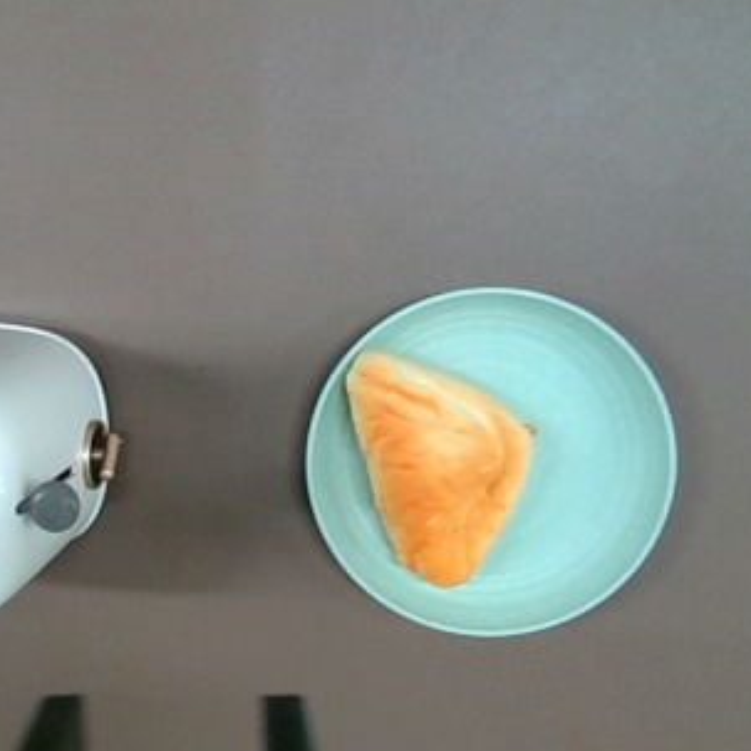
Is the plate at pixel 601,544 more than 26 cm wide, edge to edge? No.
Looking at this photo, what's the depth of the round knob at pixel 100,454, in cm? About 54.1 cm.
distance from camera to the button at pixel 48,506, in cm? About 44.0 cm.
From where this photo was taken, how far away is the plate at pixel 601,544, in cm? About 53.4 cm.
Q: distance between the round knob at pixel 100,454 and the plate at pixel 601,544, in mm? About 286 mm.
